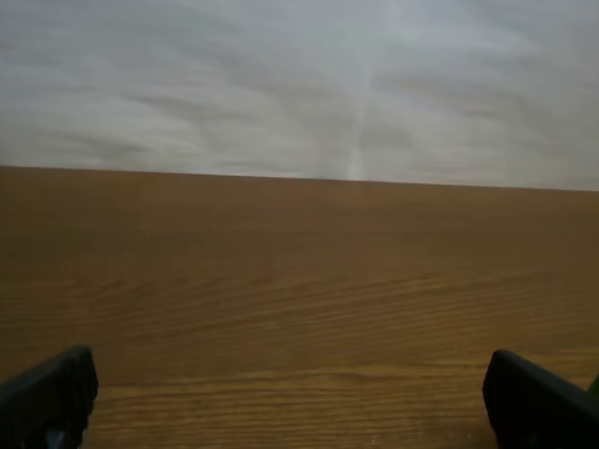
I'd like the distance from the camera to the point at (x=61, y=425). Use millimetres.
I'd estimate 86 millimetres.
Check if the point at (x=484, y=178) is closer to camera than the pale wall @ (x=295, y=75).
no
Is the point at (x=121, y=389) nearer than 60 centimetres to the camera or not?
yes
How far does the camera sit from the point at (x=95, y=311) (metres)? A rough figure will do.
0.35 metres, roughly.
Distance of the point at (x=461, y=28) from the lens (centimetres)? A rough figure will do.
Roughly 60 centimetres from the viewpoint.
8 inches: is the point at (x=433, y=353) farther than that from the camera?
yes
